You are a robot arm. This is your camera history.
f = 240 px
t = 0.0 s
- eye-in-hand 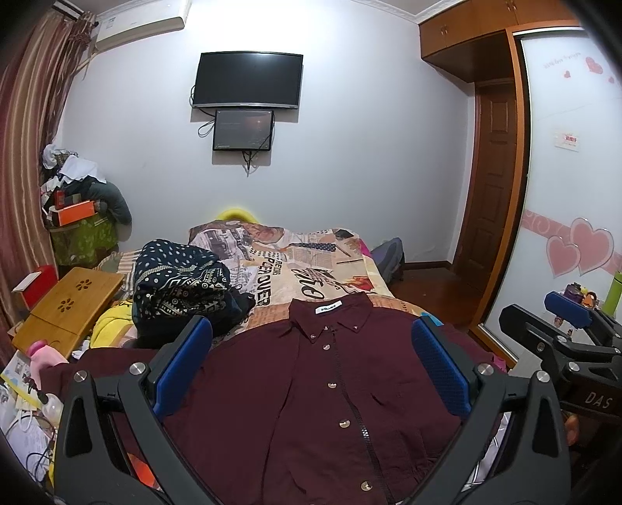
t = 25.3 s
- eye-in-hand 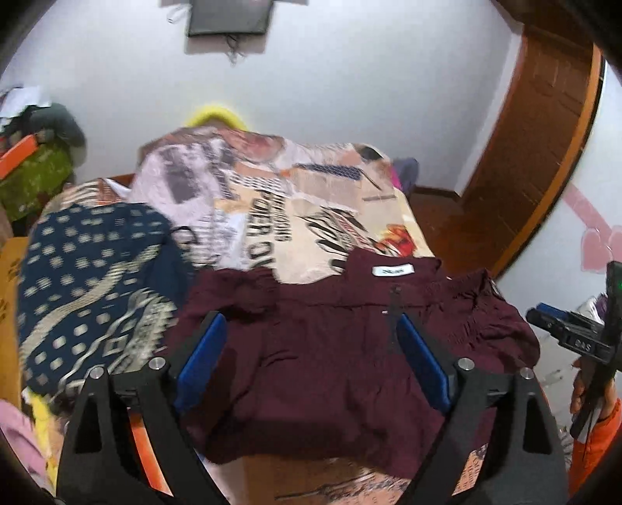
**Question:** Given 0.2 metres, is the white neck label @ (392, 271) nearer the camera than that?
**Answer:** No

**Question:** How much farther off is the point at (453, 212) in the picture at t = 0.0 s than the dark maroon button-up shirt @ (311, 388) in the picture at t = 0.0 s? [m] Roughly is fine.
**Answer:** Around 1.8 metres

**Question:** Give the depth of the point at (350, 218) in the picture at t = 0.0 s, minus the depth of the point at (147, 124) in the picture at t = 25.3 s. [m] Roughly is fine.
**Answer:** 0.9 metres

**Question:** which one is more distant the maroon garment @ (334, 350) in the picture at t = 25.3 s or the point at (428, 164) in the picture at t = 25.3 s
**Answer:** The point at (428, 164) in the picture at t = 25.3 s

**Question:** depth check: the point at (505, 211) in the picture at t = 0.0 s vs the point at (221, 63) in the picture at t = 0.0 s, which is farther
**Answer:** The point at (505, 211) in the picture at t = 0.0 s

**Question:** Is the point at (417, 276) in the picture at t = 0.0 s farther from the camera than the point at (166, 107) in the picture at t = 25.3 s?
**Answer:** Yes

